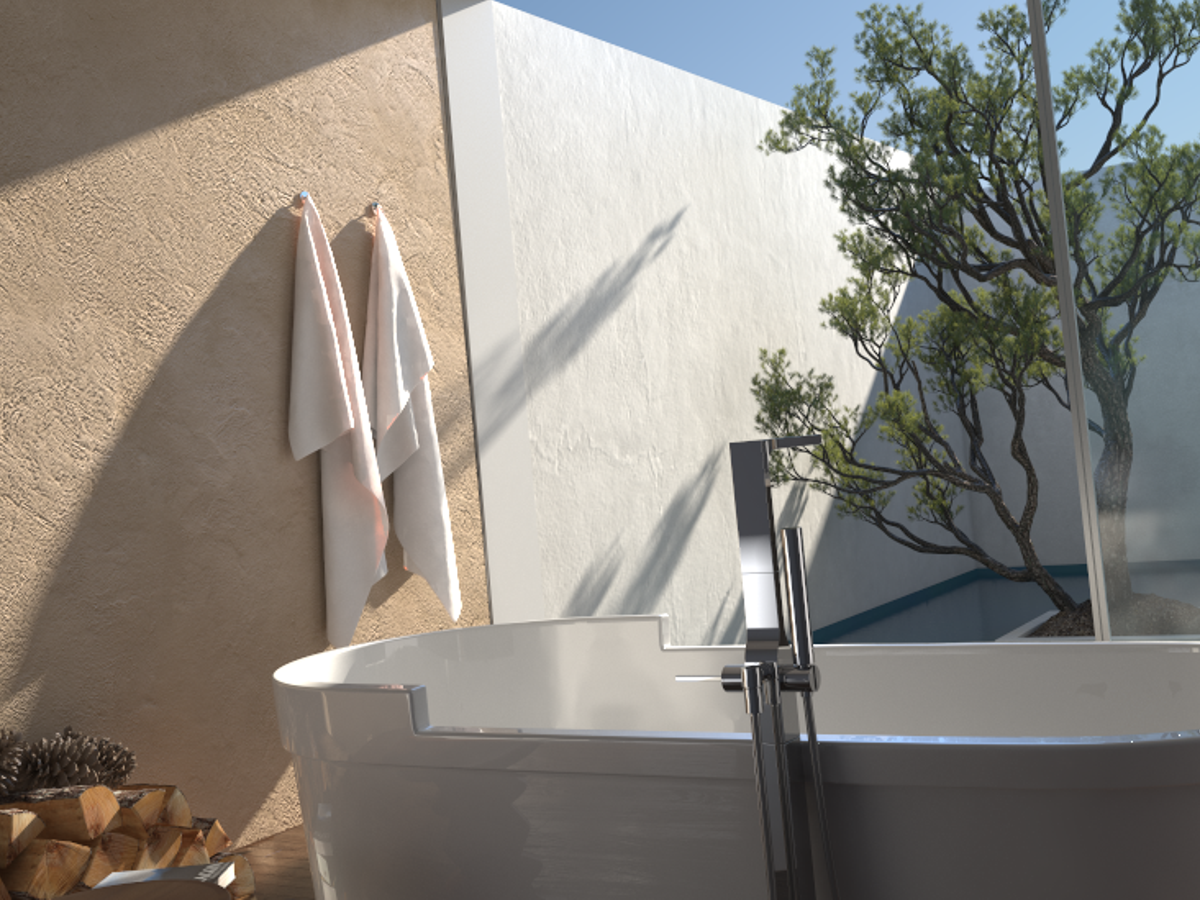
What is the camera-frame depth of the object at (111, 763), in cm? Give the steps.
Edges: (110, 740), (111, 788)
Real span parallel to the image plane ~ 12.7 cm
Apparent span = sqrt((111 - 110)**2 + (788 - 740)**2) = 48 px
Focal length ~ 1450 px
Depth = focal length * real span / apparent span = 1450 * 12.7 / 48 = 383.6 cm
